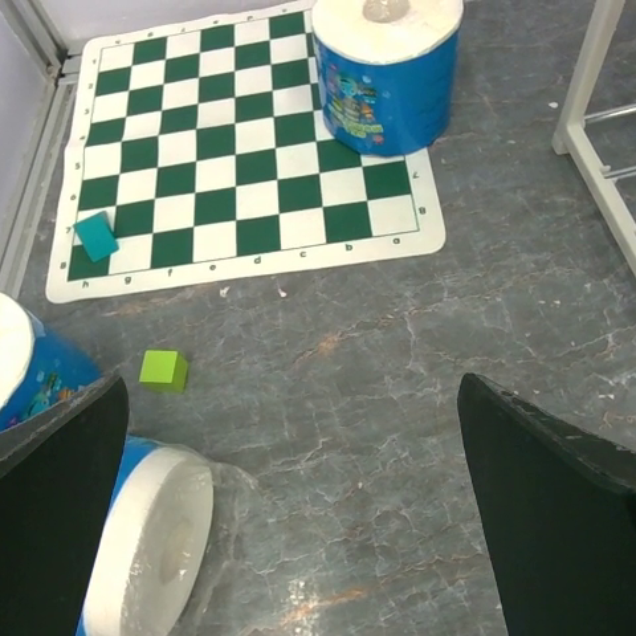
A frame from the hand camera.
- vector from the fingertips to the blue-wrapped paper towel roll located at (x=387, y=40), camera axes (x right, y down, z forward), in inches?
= 2.5, -8.6, 10.2
